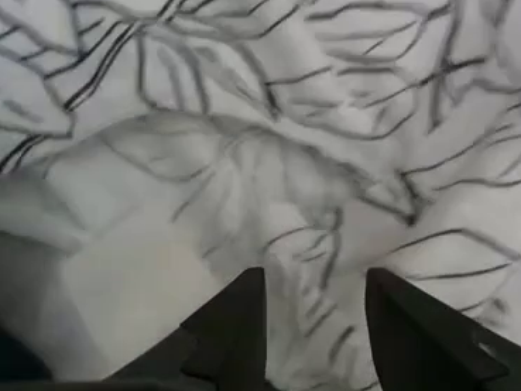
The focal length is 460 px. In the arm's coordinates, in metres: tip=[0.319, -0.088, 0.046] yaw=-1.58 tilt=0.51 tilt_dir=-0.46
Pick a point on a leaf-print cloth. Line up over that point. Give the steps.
Leaf-print cloth: at (408, 113)
Where the gripper would land: (273, 282)
Gap right in the picture ~ 0.046 m
Gap up in the picture ~ 0.059 m
Picture right, in the arm's axes = (cos(yaw), sin(yaw)) = (cos(-1.58), sin(-1.58)) = (-0.009, -1.000)
Picture up, in the arm's axes = (-sin(yaw), cos(yaw)) = (1.000, -0.009)
Move = gap right * picture right + gap up * picture up = 0.046 * (-0.009, -1.000) + 0.059 * (1.000, -0.009) = (0.059, -0.047) m
New position = tip + move = (0.319, -0.088) + (0.059, -0.047) = (0.378, -0.135) m
Distance to move = sqrt(0.059**2 + (-0.047)**2) = 0.075 m
Lined up before moving (within 0.02 m)? 0.075 >= 0.02, so no
